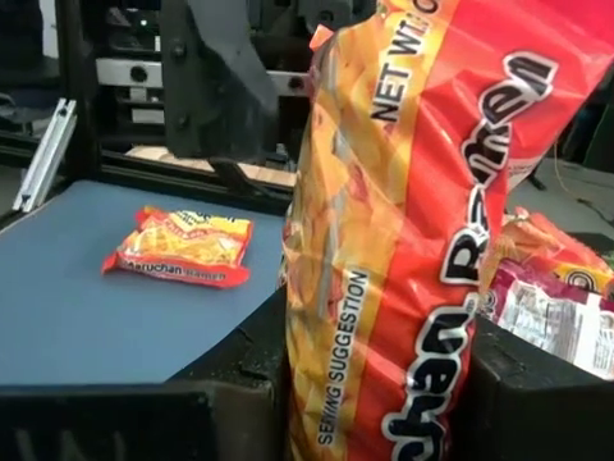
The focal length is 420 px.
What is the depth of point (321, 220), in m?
0.068
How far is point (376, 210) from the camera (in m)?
0.062
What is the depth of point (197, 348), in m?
0.335
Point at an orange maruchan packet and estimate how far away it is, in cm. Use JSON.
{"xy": [187, 245], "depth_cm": 40.7}
